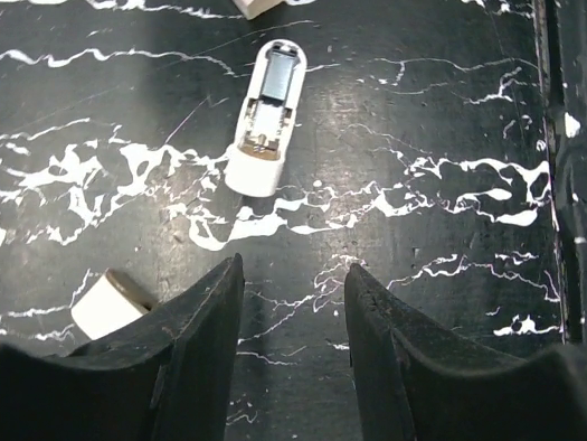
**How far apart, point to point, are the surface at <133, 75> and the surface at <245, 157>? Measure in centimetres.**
About 10.9 cm, straight-line.

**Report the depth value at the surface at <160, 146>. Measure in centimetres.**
Somewhere near 23.6 cm.

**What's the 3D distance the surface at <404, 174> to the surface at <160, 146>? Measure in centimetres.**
It comes to 13.7 cm.

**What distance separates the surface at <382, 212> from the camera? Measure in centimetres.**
Its depth is about 24.9 cm.

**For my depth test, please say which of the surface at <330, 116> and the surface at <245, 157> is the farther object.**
The farther one is the surface at <330, 116>.

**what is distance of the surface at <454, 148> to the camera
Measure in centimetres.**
I'd estimate 25.8 cm.

